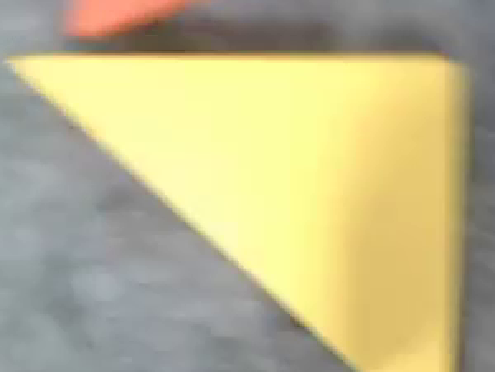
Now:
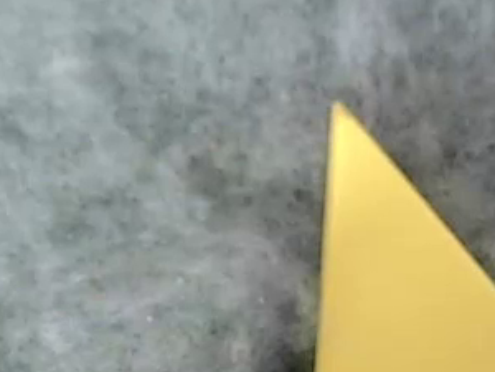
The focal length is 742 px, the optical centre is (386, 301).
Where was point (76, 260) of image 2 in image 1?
[127, 229]
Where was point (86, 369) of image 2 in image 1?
[130, 318]
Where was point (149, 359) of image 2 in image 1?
[181, 312]
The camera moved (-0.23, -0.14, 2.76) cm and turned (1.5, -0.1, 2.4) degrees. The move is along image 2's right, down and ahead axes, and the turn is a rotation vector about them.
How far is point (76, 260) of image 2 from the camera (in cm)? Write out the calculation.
In image 1: (127, 229)
Lens distortion: small
Without the rotation = (127, 229) rotated by (-1.5, 0.1, -2.4) degrees = (127, 259)
Parallax in x = 127 - 76 = 51 px
Pixels from centre = 127 - 386 = -259 px
Depth = (focal length × move right - pixels from centre × move ahead) / parallax = (742 × (-0.23) - (-259) × 2.76) / 51 = (-170.66 - (-714.84)) / 51 = 544.18 / 51 = 10.7 cm
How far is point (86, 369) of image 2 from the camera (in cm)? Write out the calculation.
In image 1: (130, 318)
Lens distortion: small
Without the rotation = (130, 318) rotated by (-1.5, 0.1, -2.4) degrees = (133, 348)
Parallax in x = 133 - 86 = 47 px
Pixels from centre = 133 - 386 = -253 px
Depth = (focal length × move right - pixels from centre × move ahead) / parallax = (742 × (-0.23) - (-253) × 2.76) / 47 = (-170.66 - (-698.28)) / 47 = 527.62 / 47 = 11.2 cm
